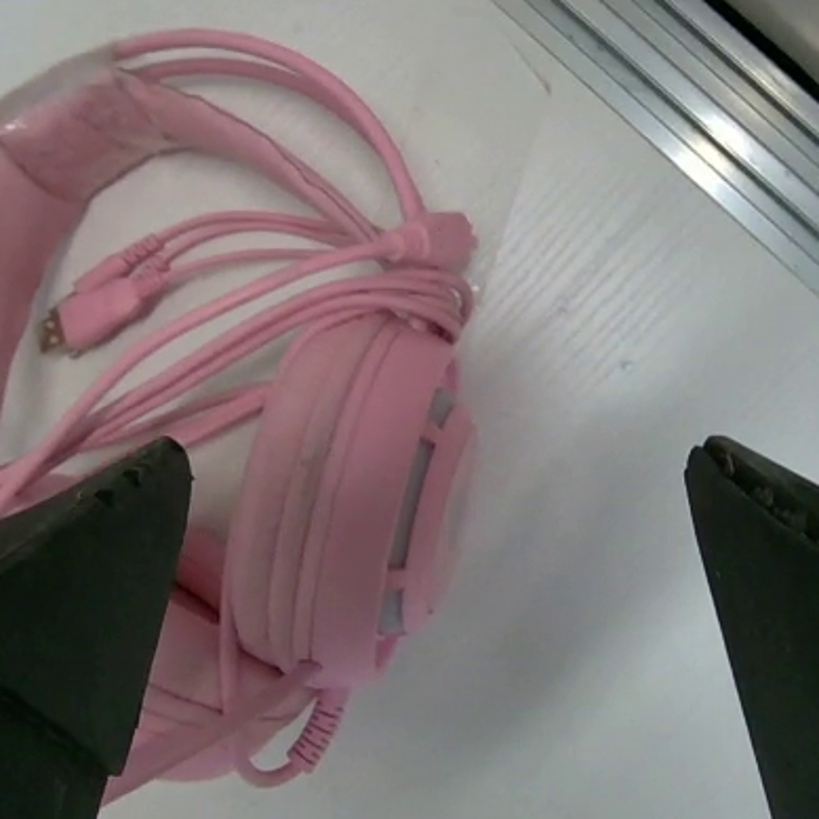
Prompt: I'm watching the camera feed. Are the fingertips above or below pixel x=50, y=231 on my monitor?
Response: below

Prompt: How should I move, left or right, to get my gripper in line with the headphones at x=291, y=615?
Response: left

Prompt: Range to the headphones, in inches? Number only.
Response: 7.6

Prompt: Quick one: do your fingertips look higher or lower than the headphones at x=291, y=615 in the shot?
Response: higher

